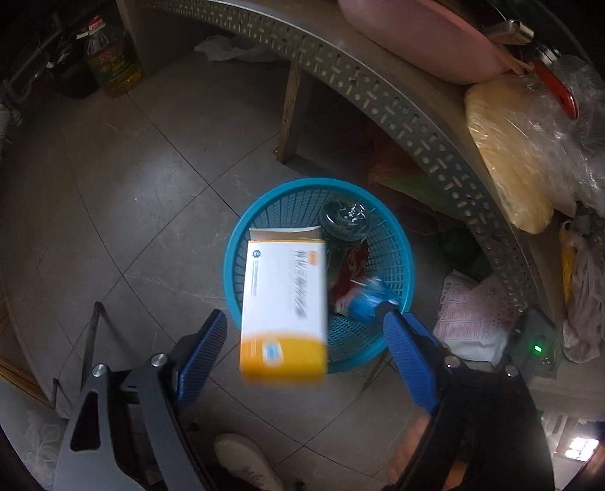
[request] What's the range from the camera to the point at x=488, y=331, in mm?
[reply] Roughly 364 mm from the viewpoint.
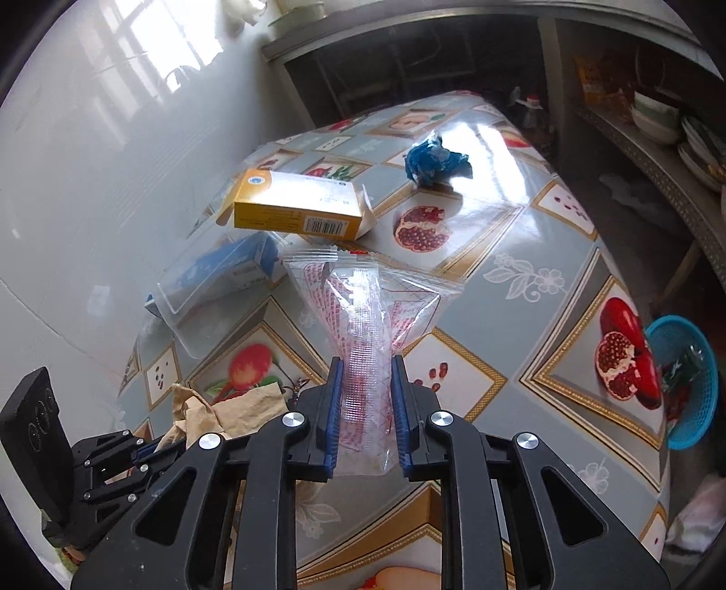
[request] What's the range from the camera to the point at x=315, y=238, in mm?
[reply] Roughly 288 mm from the viewpoint.
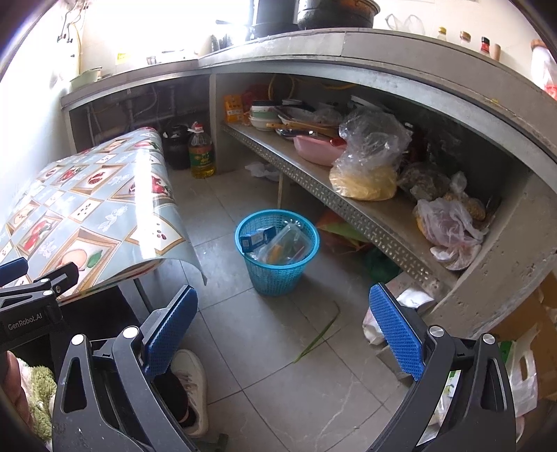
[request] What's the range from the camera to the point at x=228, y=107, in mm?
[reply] Roughly 1045 mm from the viewpoint.
